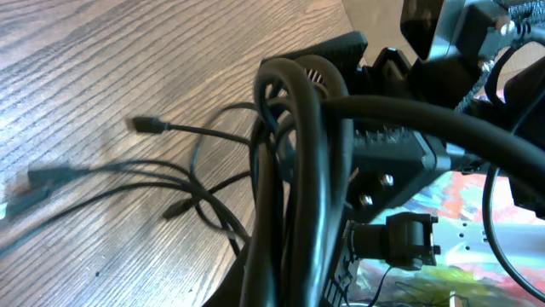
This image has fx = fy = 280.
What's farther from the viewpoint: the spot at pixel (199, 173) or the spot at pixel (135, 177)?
The spot at pixel (199, 173).

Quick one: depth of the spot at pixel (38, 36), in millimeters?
About 227 mm.

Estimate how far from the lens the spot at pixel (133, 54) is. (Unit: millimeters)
About 287 mm.

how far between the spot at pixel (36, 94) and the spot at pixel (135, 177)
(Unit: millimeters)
About 103 mm.

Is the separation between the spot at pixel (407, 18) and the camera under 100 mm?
No.

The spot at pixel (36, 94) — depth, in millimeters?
About 219 mm.

